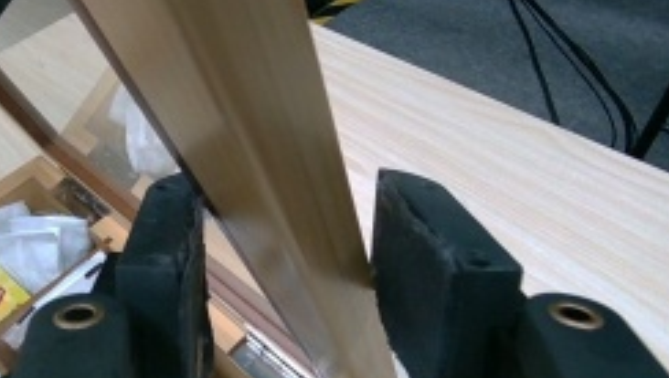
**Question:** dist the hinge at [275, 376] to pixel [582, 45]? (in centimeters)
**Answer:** Looks like 152.3 cm.

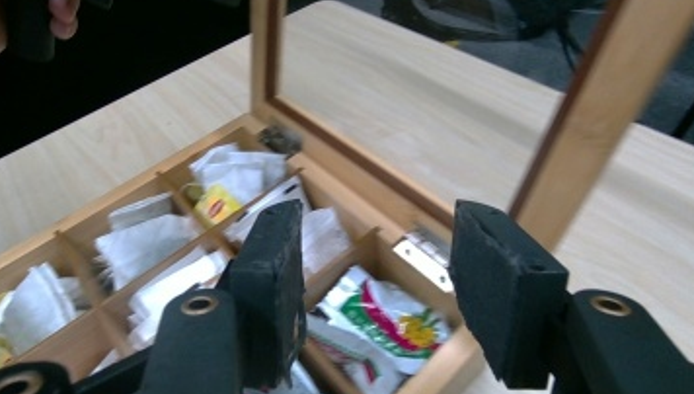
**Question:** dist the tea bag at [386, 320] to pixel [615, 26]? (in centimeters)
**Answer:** Looks like 15.7 cm.

